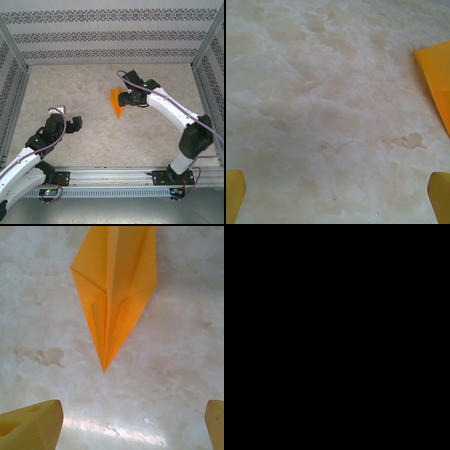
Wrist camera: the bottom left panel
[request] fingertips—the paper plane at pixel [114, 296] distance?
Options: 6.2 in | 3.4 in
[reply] 6.2 in
